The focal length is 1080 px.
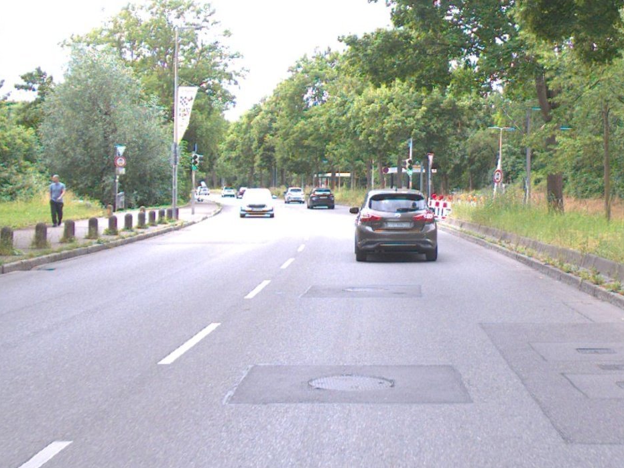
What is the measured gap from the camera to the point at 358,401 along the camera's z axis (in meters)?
7.94

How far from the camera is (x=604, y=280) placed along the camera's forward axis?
52.4 feet

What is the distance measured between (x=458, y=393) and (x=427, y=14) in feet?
79.7

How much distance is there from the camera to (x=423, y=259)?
24246 millimetres

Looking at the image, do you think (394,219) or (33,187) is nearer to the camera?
(394,219)

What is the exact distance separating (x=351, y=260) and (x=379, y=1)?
45.8ft

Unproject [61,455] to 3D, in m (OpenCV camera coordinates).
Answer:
(-1.44, 1.22, 6.55)

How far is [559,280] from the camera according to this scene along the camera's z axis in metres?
18.2

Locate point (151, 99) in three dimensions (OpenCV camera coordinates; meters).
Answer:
(-11.06, -8.88, 76.46)

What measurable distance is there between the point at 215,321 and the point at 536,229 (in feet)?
45.7

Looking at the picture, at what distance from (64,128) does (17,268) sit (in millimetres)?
55893

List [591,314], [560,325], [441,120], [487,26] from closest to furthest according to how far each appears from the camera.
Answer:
[560,325] < [591,314] < [487,26] < [441,120]

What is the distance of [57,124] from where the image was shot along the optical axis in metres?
75.5

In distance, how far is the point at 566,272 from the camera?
18172 mm

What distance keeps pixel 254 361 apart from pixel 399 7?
72.3 ft

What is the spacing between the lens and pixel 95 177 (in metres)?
74.7

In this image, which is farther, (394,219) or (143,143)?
(143,143)

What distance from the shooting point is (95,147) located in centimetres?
7466

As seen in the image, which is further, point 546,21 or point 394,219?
point 394,219

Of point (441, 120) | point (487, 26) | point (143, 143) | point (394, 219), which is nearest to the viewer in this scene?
point (394, 219)

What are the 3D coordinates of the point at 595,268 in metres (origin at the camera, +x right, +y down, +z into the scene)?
(4.44, 0.53, 16.68)

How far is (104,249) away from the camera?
28.4m

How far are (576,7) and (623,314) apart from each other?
21.4 feet
